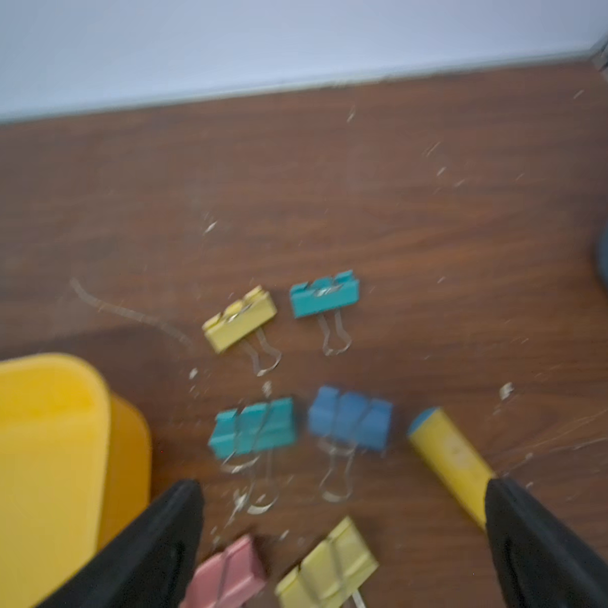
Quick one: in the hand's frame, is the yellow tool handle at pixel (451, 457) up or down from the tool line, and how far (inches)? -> down: 3.0
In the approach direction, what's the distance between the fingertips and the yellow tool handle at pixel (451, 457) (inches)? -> 3.2
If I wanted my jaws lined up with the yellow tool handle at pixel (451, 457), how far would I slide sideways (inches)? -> right: 2.8
